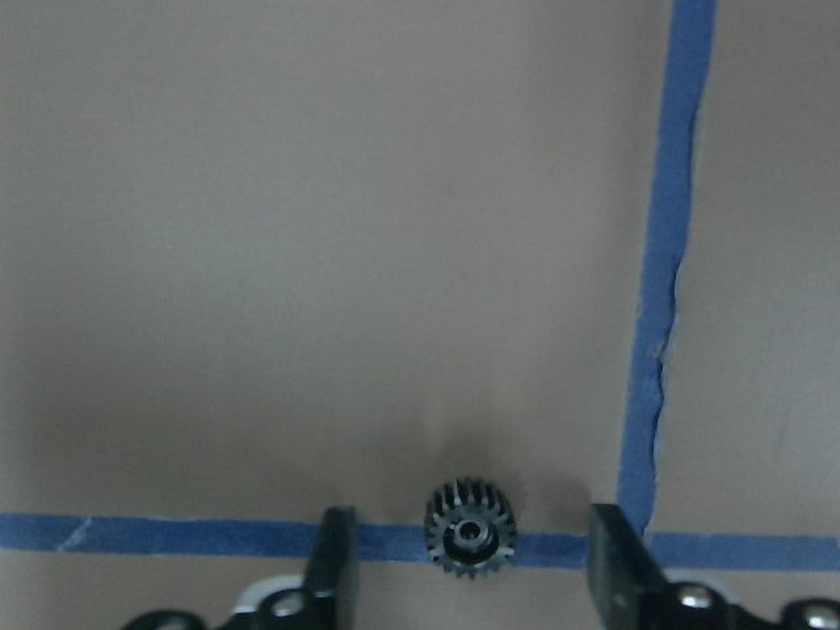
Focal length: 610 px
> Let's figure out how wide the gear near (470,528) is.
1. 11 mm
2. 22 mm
2.
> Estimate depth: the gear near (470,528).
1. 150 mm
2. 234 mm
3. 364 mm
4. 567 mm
1.
